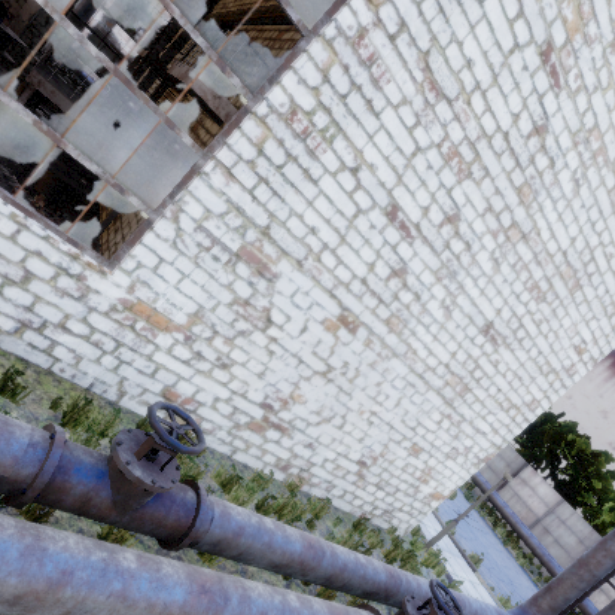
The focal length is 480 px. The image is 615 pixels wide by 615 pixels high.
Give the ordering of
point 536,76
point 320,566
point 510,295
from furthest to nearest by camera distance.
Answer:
point 510,295 → point 536,76 → point 320,566

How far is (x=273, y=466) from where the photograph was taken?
966cm

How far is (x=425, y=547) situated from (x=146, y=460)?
451 inches

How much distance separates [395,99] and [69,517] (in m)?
6.88

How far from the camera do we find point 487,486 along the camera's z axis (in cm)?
2623

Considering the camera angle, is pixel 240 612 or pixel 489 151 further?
pixel 489 151

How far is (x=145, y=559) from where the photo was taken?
3779mm

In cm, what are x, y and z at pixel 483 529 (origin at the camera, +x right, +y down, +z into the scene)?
(865, 1093, 2218)

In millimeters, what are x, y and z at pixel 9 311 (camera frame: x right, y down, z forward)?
(-4003, 96, 6581)

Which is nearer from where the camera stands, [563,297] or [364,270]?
[364,270]

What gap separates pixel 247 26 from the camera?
14.4m

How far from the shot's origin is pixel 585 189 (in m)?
9.14

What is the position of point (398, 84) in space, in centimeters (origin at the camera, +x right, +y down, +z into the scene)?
(130, -311, 703)

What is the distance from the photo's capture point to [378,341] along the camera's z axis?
9.09 m

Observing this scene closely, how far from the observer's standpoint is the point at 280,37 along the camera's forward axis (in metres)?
11.1

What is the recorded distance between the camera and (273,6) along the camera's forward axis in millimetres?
13038

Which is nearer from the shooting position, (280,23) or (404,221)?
(404,221)

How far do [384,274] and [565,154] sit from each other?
3847 millimetres

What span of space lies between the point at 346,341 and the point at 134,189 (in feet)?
21.9

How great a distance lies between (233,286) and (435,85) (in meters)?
4.20

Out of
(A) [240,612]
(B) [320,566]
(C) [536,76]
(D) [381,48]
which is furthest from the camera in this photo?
(C) [536,76]

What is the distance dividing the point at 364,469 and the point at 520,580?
1450cm

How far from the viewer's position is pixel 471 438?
11623mm
